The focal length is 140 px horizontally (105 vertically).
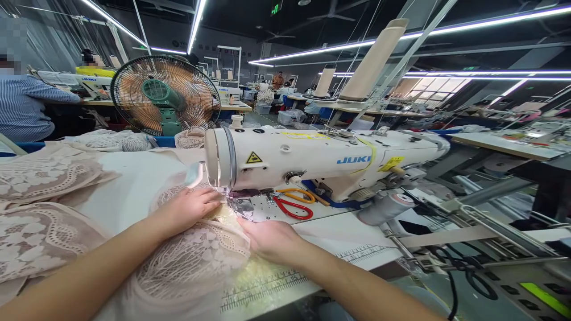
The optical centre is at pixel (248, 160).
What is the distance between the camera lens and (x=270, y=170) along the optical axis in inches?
7.30

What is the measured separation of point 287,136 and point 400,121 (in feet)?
16.153

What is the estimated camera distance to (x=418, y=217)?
1.135 feet

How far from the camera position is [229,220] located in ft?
0.985

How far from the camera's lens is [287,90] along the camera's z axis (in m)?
4.157

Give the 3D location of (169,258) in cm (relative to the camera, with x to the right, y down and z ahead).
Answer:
(-11.9, 19.6, 21.1)

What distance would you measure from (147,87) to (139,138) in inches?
10.40

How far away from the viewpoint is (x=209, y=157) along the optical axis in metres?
0.165

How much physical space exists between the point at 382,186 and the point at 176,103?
842 mm

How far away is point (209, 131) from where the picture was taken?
180 mm

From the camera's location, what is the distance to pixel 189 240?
23.5 centimetres

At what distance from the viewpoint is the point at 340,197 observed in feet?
1.106

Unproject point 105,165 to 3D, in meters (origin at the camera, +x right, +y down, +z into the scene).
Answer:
(-0.420, 0.021, 0.412)

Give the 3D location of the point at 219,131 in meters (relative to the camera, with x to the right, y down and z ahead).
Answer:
(-0.036, -0.048, 0.178)

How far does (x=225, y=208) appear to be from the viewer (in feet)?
1.073

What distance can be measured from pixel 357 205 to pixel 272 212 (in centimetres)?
24.2
